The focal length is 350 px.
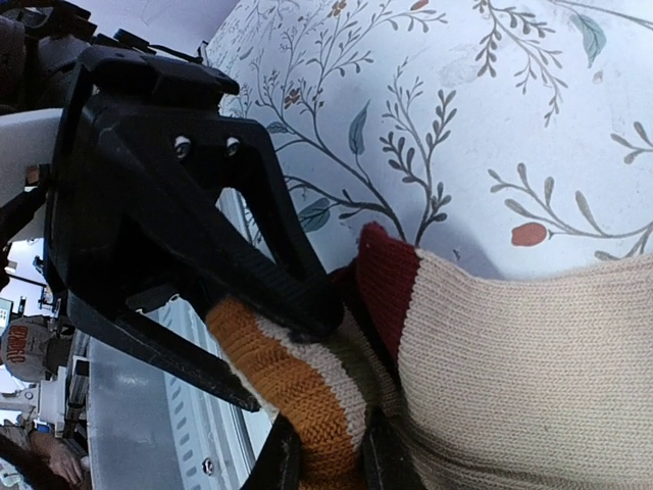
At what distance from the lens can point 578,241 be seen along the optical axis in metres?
0.07

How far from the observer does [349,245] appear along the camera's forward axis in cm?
13.4

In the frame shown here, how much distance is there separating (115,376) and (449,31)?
444mm

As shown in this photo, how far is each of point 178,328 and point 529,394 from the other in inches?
8.67

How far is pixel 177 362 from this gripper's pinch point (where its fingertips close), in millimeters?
53

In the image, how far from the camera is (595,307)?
0.06 metres

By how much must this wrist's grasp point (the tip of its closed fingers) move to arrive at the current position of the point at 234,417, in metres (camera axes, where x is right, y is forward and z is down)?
(-0.048, 0.062, 0.035)

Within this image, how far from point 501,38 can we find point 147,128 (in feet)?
0.41

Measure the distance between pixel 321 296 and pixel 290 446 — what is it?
0.04m

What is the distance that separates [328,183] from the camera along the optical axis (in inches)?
6.08

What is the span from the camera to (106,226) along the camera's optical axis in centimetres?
9.4

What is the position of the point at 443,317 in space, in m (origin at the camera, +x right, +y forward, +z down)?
(0.028, 0.081, 0.019)

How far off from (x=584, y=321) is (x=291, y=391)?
0.07m

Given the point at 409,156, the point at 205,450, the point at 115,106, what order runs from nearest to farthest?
the point at 115,106, the point at 409,156, the point at 205,450

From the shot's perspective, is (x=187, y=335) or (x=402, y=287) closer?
(x=402, y=287)

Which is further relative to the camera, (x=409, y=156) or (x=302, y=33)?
(x=302, y=33)

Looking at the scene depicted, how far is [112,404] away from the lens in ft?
1.08

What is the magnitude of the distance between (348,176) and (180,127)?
78mm

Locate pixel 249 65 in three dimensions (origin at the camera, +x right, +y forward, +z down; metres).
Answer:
(-0.072, 0.284, -0.161)

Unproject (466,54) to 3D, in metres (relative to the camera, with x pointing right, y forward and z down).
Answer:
(0.055, 0.117, -0.074)

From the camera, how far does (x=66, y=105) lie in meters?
0.08

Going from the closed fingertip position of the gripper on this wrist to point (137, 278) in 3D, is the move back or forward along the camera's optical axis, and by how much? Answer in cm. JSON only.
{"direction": "forward", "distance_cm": 2.6}

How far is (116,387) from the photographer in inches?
12.77

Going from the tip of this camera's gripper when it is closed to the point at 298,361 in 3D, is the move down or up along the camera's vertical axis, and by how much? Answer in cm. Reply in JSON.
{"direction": "up", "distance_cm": 2.4}

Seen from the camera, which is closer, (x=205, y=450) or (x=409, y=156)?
(x=409, y=156)

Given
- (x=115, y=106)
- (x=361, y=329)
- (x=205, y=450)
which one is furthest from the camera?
(x=205, y=450)

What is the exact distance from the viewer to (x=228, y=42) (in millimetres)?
379
